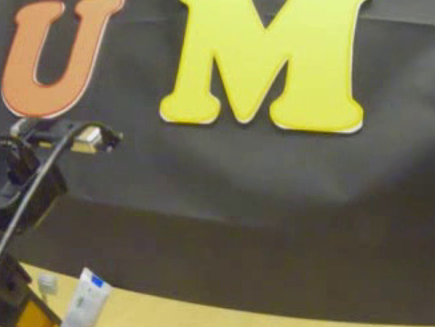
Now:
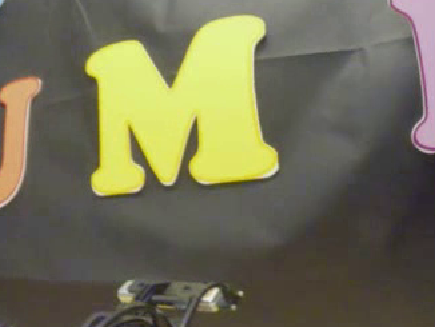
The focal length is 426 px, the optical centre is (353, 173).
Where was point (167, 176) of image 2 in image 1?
[244, 114]
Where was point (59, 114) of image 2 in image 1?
[138, 34]
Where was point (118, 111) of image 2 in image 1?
[204, 41]
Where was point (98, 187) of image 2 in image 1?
[166, 112]
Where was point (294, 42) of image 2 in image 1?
[398, 8]
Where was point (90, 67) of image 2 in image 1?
out of view
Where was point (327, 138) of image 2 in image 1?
[416, 106]
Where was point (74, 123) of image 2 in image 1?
[153, 45]
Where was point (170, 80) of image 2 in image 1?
[266, 20]
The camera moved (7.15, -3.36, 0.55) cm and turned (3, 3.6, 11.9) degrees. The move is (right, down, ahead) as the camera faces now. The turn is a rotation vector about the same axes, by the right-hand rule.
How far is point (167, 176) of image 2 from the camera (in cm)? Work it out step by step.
Match in image 1: (244, 114)
Lens distortion: too large to triangulate
Depth ≈ 66.6 cm
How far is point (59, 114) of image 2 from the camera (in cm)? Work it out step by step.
Match in image 1: (138, 34)
Lens distortion: too large to triangulate
Depth ≈ 68.0 cm
